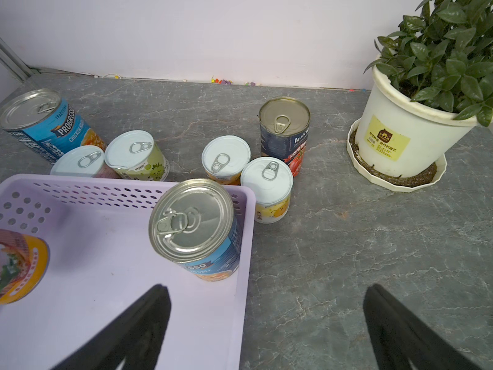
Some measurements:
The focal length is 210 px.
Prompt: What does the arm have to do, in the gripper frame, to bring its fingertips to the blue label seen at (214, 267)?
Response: You'd move 55 mm to the left, 92 mm down and 99 mm forward.

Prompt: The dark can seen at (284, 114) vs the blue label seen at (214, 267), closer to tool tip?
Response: Should be the blue label.

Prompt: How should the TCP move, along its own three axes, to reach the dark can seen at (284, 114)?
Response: In the end effector's own frame, reaching the dark can seen at (284, 114) takes a move of 27 mm to the right, 33 mm up and 243 mm forward.

